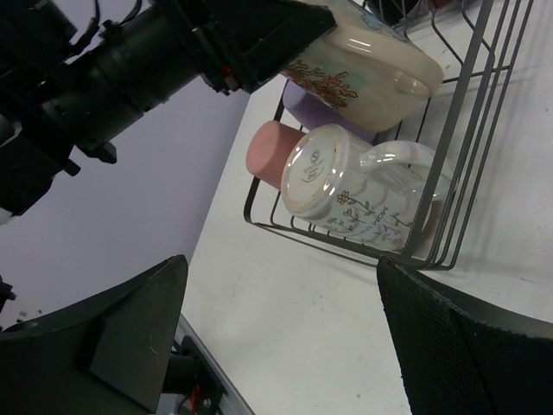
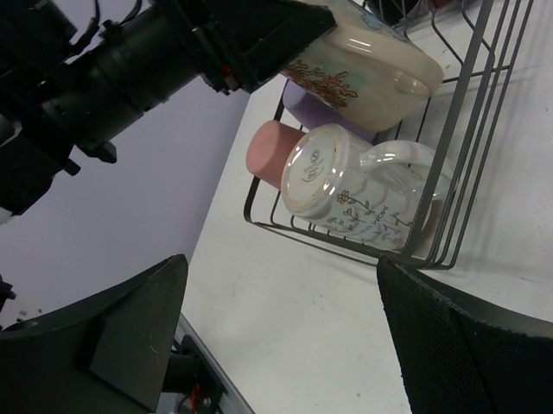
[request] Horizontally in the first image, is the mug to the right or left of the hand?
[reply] Right
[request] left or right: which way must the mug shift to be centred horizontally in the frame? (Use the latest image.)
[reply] Left
